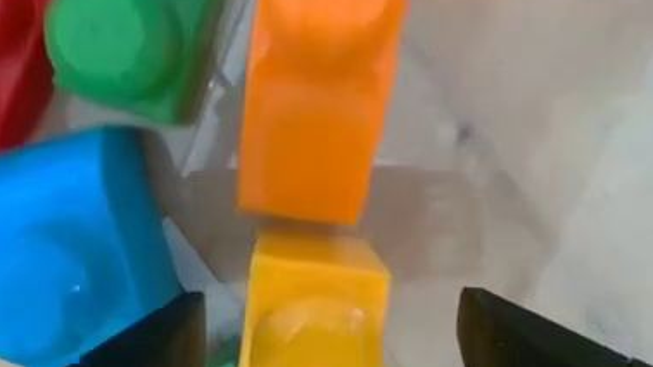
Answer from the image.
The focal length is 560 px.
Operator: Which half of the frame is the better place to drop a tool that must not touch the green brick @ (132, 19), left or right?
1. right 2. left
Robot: 1
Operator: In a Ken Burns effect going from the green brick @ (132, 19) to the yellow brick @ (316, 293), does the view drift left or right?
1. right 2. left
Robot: 1
